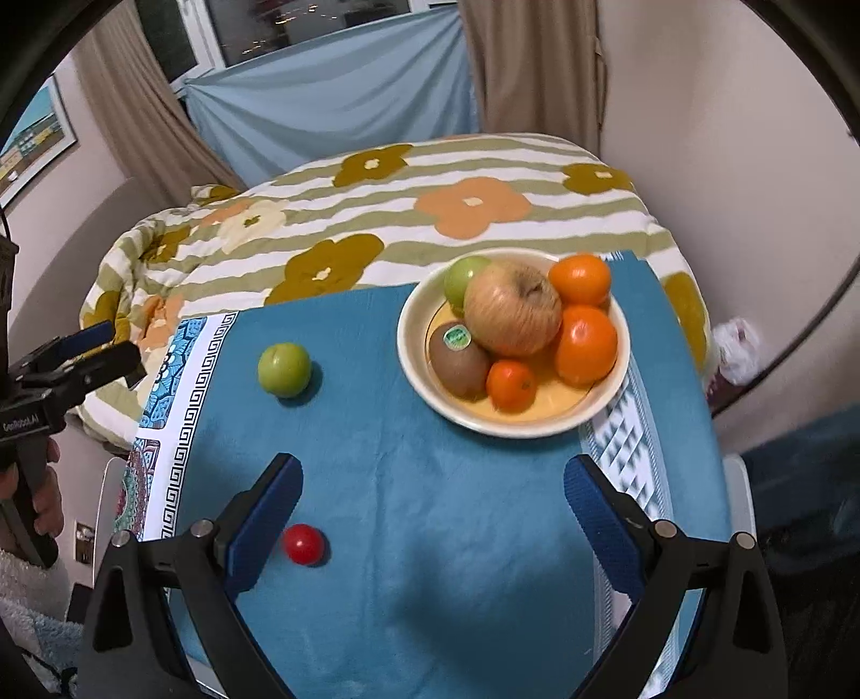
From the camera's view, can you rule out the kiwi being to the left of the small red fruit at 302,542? yes
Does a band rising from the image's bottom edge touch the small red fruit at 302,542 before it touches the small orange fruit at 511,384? yes
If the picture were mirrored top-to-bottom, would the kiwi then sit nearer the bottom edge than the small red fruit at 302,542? yes
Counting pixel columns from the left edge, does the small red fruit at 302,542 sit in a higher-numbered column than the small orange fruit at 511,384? no
